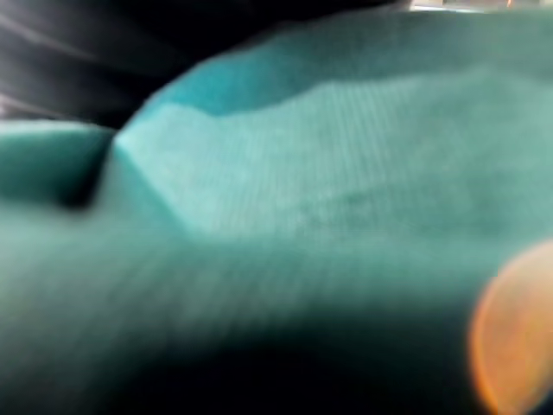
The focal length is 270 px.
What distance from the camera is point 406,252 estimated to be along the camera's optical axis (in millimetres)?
72

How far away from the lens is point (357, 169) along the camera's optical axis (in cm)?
8.4

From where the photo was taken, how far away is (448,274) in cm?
6.8

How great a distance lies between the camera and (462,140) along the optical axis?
8.7cm

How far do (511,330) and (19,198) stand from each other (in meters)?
0.12

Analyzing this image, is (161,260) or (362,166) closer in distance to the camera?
(161,260)

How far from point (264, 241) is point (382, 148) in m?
0.05

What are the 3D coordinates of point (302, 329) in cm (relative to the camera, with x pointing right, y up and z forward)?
(0.8, -2.3, 5.6)

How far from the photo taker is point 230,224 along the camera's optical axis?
0.07m

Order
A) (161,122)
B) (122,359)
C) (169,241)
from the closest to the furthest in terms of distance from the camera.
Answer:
(122,359), (169,241), (161,122)

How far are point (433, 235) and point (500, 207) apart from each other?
0.074ft

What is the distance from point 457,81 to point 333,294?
0.278ft

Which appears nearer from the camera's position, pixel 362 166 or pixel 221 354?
pixel 221 354

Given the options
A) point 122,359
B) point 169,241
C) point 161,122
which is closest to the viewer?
point 122,359

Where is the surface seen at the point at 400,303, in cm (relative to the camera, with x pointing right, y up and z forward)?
(3.1, -1.9, 6.3)

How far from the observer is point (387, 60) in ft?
0.31

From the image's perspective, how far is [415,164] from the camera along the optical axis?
3.34 inches

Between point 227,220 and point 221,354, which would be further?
point 227,220

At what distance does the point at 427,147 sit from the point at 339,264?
5.1cm

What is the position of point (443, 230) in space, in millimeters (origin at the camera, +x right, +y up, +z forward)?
(50, -3, 76)

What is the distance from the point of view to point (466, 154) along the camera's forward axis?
86 millimetres

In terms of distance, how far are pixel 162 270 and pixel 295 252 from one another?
32 mm

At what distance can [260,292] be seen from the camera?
0.06 metres
